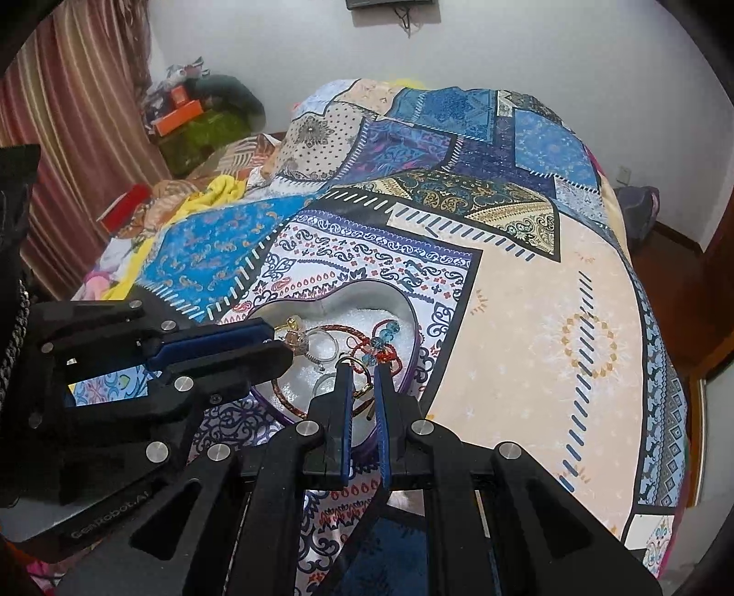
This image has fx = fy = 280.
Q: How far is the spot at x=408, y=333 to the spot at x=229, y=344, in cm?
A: Looks like 8.8 centimeters.
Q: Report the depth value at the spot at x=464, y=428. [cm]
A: It's roughly 13.4 centimeters from the lens.
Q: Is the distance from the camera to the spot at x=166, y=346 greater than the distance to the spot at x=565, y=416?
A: Nope
